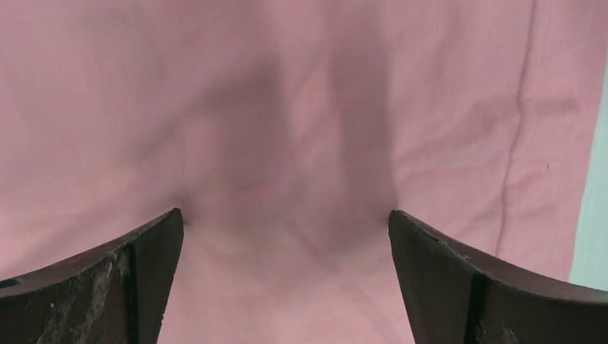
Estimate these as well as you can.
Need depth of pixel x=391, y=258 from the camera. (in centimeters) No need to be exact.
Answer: Around 16 cm
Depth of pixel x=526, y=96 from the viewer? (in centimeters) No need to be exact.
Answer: Around 14 cm
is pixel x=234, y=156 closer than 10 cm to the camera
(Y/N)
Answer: N
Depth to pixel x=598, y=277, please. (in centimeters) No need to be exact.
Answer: Around 17 cm
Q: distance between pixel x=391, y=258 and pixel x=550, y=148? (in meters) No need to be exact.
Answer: Around 0.08 m
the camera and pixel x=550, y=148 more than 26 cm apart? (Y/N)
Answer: N
